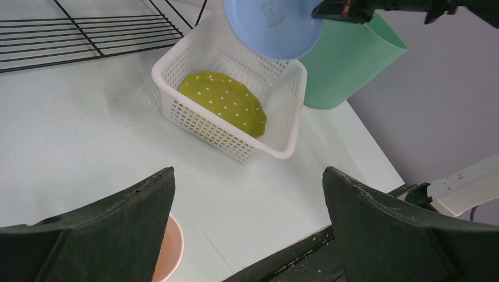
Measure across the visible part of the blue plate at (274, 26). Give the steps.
Actual size: about 17.1 cm
Opposite edges: (232, 29), (321, 29)
Size in the image = 321 - 232 = 89 px
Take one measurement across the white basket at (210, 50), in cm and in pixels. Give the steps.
Actual size: about 26.5 cm
Opposite edges: (170, 49), (297, 131)
Size in the image = sqrt((297 - 170)^2 + (131 - 49)^2) = 151 px
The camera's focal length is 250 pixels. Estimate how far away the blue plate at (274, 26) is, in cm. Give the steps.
Distance from the camera = focal length * actual size / size in the image = 250 * 17.1 / 89 = 48.0 cm
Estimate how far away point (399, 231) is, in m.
0.073
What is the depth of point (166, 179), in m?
0.133
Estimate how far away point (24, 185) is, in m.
0.307
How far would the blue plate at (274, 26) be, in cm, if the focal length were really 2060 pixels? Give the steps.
Distance from the camera = focal length * actual size / size in the image = 2060 * 17.1 / 89 = 395.8 cm
